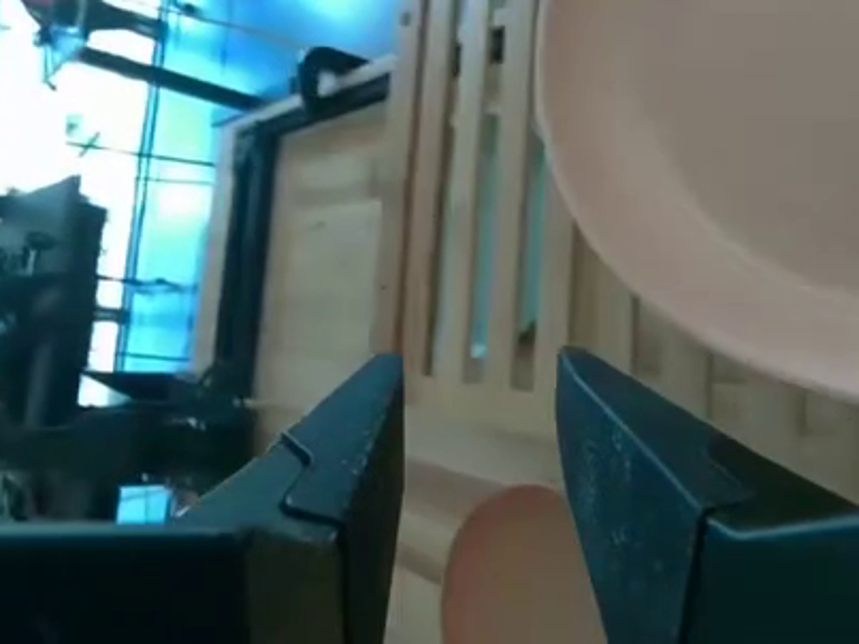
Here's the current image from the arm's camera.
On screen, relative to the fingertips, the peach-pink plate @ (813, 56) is higher.
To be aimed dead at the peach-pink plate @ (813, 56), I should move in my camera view up.
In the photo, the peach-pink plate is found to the right of the gripper.
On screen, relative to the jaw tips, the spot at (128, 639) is lower.
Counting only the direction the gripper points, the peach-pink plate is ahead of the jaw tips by 11 cm.
